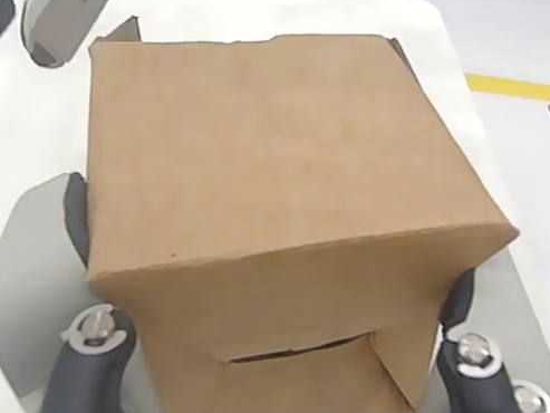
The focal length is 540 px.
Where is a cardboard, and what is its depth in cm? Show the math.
Position in the image: (289, 215)
Opposite edges: (91, 253), (510, 240)
Size in the image = √((510 - 91)² + (253 - 240)²) = 419 px
Physical size ≈ 7.9 cm
Depth = focal length · physical size / size in the image = 540 · 7.9 / 419 = 10.2 cm
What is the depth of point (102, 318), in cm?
8.5
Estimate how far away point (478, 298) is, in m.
0.102
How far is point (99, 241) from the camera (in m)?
0.089
